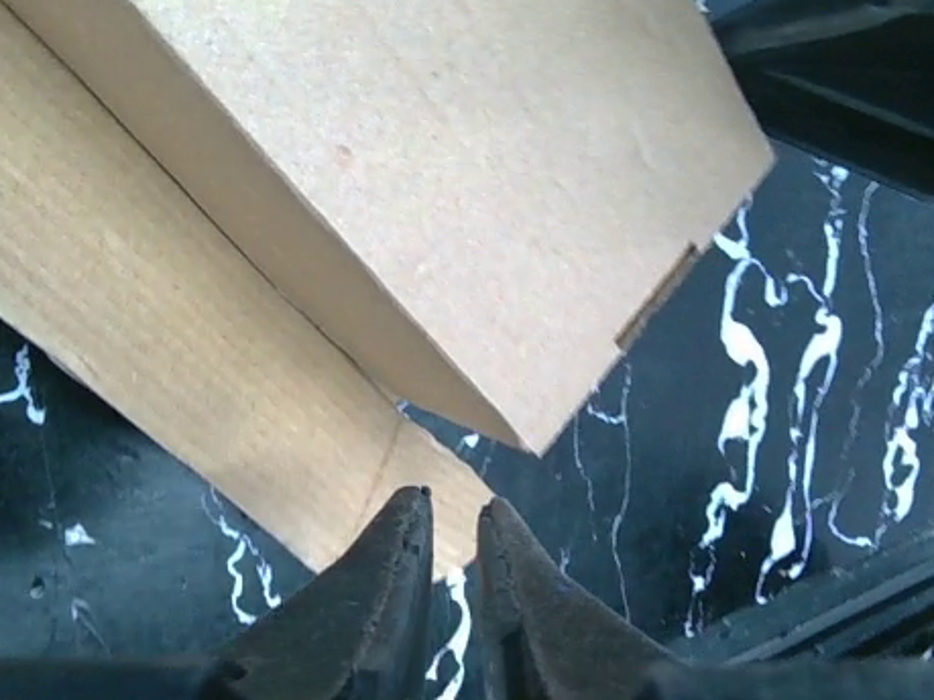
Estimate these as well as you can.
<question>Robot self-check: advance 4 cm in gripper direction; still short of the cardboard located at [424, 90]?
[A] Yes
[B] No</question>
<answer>[A] Yes</answer>
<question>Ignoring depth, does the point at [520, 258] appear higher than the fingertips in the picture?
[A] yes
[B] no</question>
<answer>[A] yes</answer>
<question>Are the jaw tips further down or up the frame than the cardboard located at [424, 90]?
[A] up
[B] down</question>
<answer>[B] down</answer>
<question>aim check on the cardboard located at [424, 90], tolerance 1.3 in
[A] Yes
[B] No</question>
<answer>[B] No</answer>
